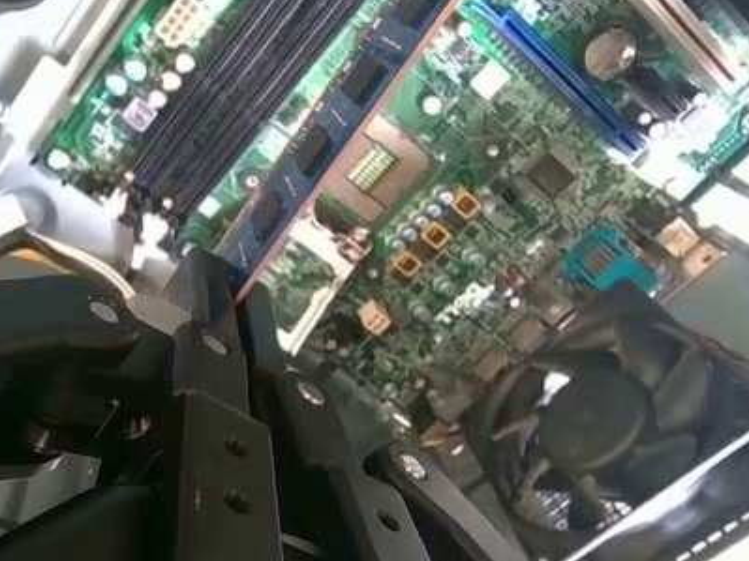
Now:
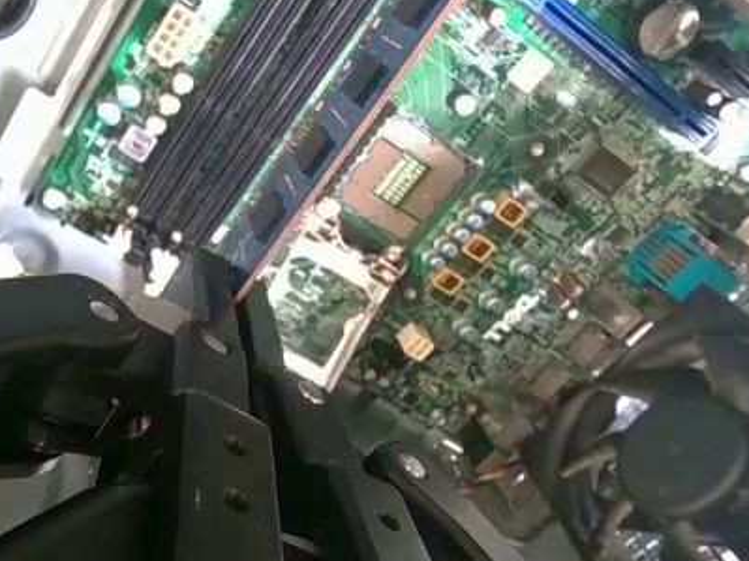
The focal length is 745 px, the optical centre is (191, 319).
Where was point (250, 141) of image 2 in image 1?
[240, 121]
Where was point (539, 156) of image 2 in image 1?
[494, 157]
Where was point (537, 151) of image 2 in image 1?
[492, 152]
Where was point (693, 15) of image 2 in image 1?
[632, 45]
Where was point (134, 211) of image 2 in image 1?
[130, 176]
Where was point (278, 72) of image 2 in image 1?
[270, 60]
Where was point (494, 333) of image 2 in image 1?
[445, 315]
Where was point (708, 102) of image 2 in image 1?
[640, 120]
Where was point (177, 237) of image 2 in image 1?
[167, 203]
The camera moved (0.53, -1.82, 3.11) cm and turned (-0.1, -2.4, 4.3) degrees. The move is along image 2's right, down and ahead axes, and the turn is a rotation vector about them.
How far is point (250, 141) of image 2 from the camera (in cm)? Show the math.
Same point in image 1: (240, 121)
Lens distortion: small
Without the rotation = (240, 121) rotated by (0.1, 2.4, -4.3) degrees = (256, 115)
Shift in y = 115 - 141 = -26 px
Pixels from centre = 115 - 319 = -204 px
Depth = (focal length · move down - pixels from centre · move ahead) / shift = (745 · (-1.82) - (-204) · 3.11) / (-26) = (-1355.9 - (-634.44)) / (-26) = -721.46 / (-26) = 27.7 cm
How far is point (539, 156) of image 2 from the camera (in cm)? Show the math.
Same point in image 1: (494, 157)
Lens distortion: small
Without the rotation = (494, 157) rotated by (0.1, 2.4, -4.3) degrees = (518, 129)
Shift in y = 129 - 156 = -27 px
Pixels from centre = 129 - 319 = -190 px
Depth = (focal length · move down - pixels from centre · move ahead) / shift = (745 · (-1.82) - (-190) · 3.11) / (-27) = (-1355.9 - (-590.9)) / (-27) = -765 / (-27) = 28.3 cm
